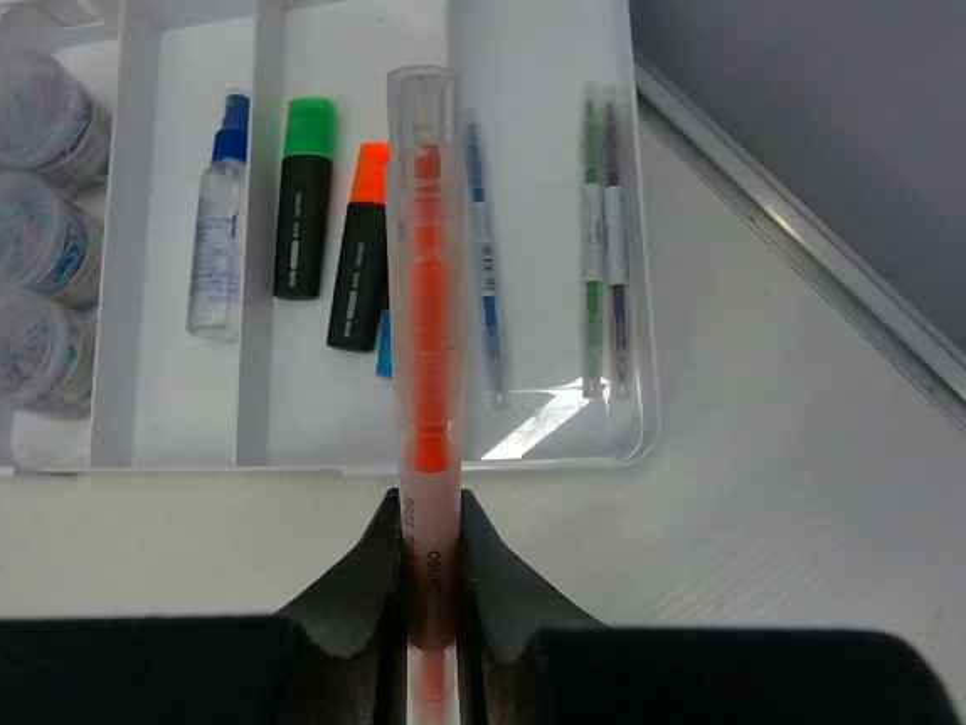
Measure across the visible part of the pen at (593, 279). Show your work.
Real span ≈ 15.6 cm
Opposite edges: (593, 86), (593, 396)
Apparent span = 396 − 86 = 310 px
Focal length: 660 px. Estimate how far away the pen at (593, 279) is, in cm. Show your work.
Depth = focal length × real span ÷ apparent span = 660 × 15.6 ÷ 310 = 33.2 cm
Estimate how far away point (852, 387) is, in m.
0.289
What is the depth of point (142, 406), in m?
0.356
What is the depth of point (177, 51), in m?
0.382
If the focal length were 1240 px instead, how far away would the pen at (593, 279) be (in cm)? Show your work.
Depth = focal length × real span ÷ apparent span = 1240 × 15.6 ÷ 310 = 62.4 cm
